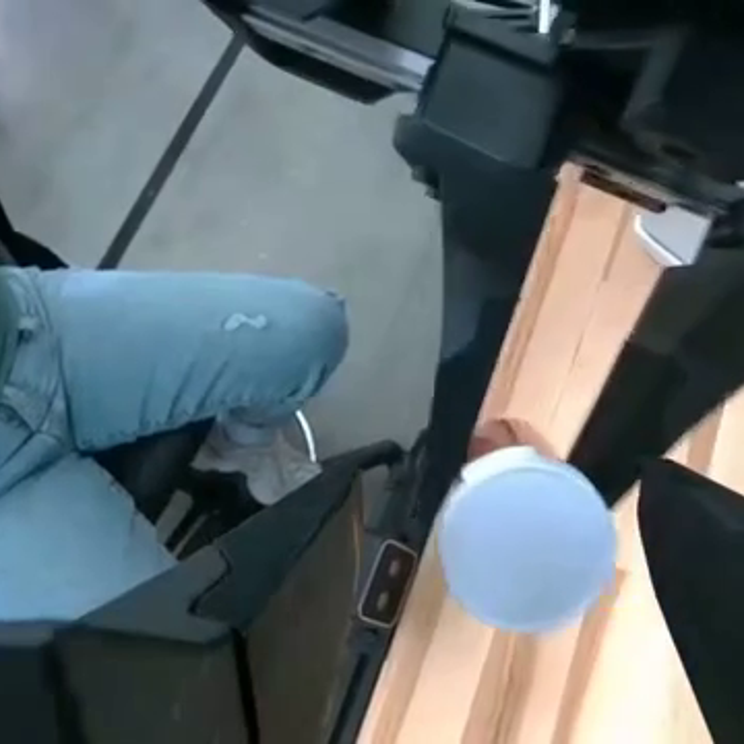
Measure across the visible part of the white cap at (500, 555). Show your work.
Physical size ≈ 3.1 cm
Opposite edges: (458, 602), (578, 471)
Size in the image = √((578 - 458)² + (602 - 471)²) = 178 px
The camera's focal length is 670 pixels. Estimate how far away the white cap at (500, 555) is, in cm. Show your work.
Distance = focal length · physical size / size in the image = 670 · 3.1 / 178 = 11.7 cm
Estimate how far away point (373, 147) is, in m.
1.780
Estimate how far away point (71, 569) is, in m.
0.644
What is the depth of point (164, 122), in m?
2.135
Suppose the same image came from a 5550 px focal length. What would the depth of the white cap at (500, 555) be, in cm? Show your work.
Distance = focal length · physical size / size in the image = 5550 · 3.1 / 178 = 96.7 cm
